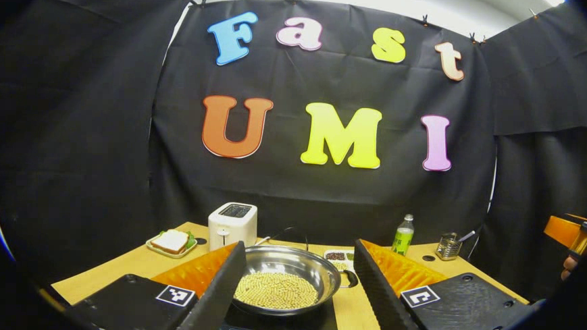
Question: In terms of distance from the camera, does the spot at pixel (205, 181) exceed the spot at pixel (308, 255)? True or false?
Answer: true

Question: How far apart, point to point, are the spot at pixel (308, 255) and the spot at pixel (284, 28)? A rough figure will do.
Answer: Estimated: 108 cm.

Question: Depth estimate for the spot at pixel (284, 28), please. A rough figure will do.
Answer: About 86 cm from the camera.

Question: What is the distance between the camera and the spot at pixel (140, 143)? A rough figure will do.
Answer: The depth is 76 cm.

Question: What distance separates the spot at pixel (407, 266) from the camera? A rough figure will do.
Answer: Looks like 10 cm.

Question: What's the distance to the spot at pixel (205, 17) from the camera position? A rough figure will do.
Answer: About 86 cm from the camera.

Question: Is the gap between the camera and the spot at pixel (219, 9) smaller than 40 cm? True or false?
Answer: false

